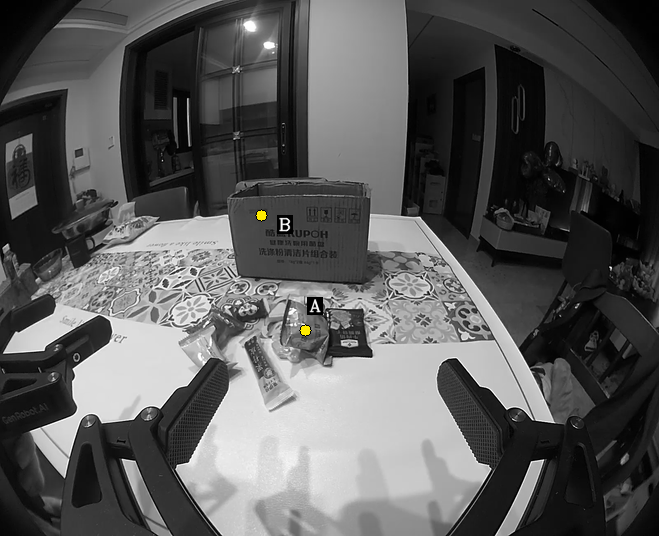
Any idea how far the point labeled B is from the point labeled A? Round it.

8 inches

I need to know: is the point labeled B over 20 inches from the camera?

no

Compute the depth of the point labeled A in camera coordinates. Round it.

11 inches

